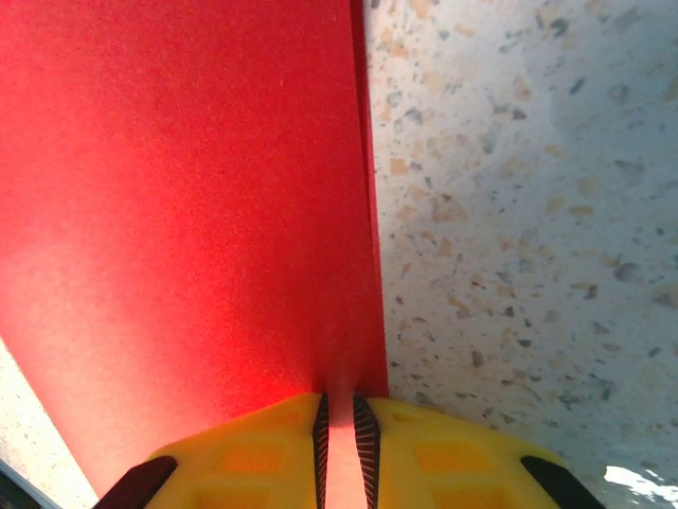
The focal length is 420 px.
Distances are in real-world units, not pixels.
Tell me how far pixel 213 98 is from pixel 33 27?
0.045m

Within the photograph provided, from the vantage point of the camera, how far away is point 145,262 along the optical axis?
0.314ft

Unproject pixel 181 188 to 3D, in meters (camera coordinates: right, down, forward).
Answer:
(-0.031, -0.014, 0.082)

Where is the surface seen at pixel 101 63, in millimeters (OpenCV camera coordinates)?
(-46, -38, 79)

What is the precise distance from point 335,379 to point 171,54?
69 millimetres

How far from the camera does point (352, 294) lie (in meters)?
0.078

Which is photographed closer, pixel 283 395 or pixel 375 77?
pixel 375 77

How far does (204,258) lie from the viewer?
0.088m

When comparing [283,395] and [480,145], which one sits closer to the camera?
[480,145]

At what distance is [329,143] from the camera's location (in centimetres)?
6.7

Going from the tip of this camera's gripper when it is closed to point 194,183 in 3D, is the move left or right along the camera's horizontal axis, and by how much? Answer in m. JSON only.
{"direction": "left", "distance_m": 0.030}

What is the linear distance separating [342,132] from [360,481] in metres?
0.082

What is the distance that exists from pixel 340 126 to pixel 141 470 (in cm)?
6.0

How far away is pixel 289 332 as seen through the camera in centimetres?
8.7

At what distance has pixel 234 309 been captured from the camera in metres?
0.091

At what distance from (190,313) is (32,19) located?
2.66 inches

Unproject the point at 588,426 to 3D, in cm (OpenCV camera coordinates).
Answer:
(4.0, 2.7, 6.6)

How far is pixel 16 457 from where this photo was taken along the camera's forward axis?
0.995ft

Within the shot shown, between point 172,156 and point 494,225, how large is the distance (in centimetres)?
6.0

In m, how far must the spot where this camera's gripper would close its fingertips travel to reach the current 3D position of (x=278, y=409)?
0.019

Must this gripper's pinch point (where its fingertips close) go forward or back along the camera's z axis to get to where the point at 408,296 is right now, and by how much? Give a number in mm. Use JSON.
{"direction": "back", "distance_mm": 19}

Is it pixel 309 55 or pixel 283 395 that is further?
pixel 283 395

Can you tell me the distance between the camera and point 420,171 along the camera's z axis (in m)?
0.064

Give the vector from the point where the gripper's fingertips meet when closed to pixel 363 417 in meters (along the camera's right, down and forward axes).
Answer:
(0.003, -0.004, -0.012)

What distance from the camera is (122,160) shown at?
0.086 metres
